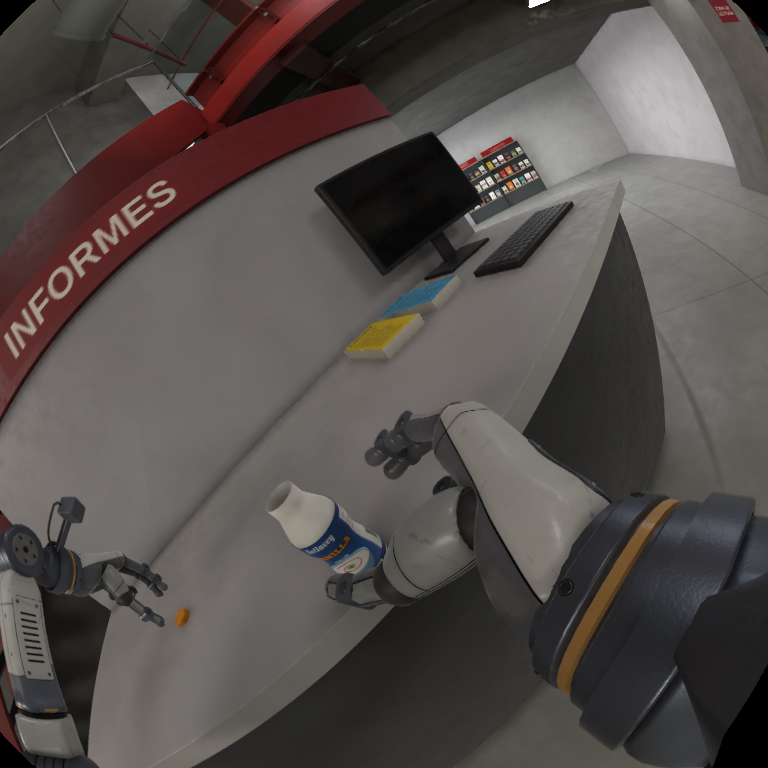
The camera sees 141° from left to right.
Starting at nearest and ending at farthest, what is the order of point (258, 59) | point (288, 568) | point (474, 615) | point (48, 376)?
1. point (288, 568)
2. point (474, 615)
3. point (48, 376)
4. point (258, 59)

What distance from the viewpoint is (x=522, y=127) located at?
585.3 cm

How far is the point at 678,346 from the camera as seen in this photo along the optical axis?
1202 mm

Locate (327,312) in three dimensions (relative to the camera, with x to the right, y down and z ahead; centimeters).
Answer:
(-15.1, -19.0, 80.9)

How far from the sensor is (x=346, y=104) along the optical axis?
0.76 meters

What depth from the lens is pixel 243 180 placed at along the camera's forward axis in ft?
2.17

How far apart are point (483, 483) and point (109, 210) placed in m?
0.93

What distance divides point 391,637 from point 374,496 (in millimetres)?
180

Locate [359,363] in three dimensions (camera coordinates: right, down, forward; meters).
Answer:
(-0.054, -0.045, 0.684)

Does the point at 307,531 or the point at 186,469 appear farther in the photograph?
the point at 186,469

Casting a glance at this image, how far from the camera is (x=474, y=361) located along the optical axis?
38.4cm

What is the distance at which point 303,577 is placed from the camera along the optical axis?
26.5cm

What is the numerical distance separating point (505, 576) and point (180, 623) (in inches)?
19.68

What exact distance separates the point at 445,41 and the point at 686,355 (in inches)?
127.14

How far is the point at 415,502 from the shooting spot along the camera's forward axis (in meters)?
0.26

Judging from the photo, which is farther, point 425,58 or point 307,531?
point 425,58

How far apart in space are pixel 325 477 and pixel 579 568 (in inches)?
14.85

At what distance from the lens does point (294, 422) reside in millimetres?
660

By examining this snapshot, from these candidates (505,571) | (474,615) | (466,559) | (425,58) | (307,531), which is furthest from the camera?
(425,58)

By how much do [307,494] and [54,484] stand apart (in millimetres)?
828

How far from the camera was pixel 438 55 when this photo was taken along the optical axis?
5.589 ft

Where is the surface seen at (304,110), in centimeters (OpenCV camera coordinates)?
(-25.1, -86.3, 69.6)

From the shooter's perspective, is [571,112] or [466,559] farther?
[571,112]
